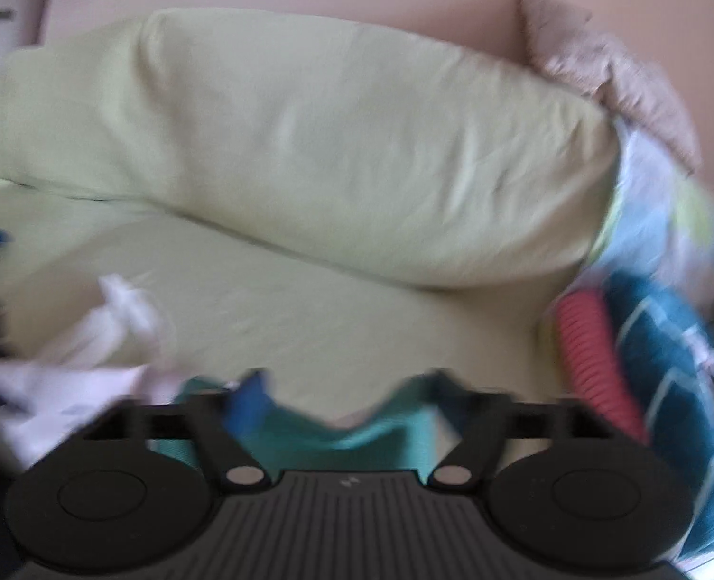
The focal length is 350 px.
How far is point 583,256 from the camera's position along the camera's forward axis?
423 mm

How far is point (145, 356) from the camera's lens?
307mm

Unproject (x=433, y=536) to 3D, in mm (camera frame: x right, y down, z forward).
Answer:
(11, 36, 43)

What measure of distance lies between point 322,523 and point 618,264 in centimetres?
53.0

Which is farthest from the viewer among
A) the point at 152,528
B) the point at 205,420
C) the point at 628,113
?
the point at 628,113

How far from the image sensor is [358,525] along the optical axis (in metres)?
0.05

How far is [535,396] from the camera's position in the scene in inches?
14.12

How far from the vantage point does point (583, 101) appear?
36.1 cm

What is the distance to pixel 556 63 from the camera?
37.8cm

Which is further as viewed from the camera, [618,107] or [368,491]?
[618,107]

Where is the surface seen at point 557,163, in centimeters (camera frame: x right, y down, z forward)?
(26.3, -16.9, 39.3)

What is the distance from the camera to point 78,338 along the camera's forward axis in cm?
30.0

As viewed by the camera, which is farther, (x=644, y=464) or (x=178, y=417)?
(x=178, y=417)

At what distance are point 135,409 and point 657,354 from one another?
0.47 meters

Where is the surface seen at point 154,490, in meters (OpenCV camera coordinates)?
(-0.036, 0.035, 0.048)

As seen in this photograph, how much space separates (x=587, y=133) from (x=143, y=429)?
0.52m

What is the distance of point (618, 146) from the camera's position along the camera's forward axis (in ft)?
1.16

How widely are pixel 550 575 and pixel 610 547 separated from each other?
1.2 centimetres

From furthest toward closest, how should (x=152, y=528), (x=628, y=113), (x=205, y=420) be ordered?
(x=628, y=113) → (x=205, y=420) → (x=152, y=528)

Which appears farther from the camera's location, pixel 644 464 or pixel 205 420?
pixel 205 420

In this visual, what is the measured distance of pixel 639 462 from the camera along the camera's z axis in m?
0.05

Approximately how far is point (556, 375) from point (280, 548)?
0.44 m
